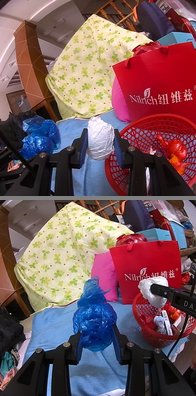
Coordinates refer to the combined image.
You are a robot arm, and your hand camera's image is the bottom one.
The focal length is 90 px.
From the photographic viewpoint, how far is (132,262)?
0.36m

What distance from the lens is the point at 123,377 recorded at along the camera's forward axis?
0.20 metres

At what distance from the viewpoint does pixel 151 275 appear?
34.6 cm

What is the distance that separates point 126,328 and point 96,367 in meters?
0.21

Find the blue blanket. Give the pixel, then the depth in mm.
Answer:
[55, 324], 652 mm

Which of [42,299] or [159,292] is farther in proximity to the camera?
[42,299]

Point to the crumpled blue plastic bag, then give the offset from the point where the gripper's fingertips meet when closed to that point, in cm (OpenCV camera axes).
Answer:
(94, 319), offset (-0.2, -1.8, -2.6)

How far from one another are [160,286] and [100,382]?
31.1 centimetres

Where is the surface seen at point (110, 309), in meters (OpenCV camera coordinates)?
(0.017, 0.016, 0.126)

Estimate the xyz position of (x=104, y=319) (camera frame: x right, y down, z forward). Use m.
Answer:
(0.008, 0.026, 0.109)

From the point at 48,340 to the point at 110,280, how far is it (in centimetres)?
55.9

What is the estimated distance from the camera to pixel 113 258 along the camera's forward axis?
414 millimetres

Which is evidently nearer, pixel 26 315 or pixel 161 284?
pixel 161 284

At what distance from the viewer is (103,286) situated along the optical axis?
0.62 m

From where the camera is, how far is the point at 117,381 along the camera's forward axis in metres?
0.20

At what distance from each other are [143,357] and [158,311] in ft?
0.90

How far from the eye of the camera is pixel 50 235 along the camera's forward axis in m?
0.90

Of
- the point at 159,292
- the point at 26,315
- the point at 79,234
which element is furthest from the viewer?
the point at 26,315

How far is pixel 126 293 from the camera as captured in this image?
480mm
